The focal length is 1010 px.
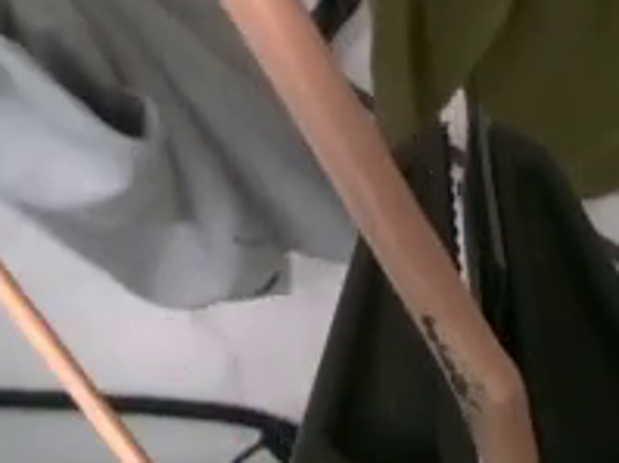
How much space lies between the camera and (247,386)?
1161mm

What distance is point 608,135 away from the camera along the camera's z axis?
2.192 feet

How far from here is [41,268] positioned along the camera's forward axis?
121.3 centimetres

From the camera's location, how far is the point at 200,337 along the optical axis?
3.876 ft

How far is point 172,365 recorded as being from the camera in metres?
1.174
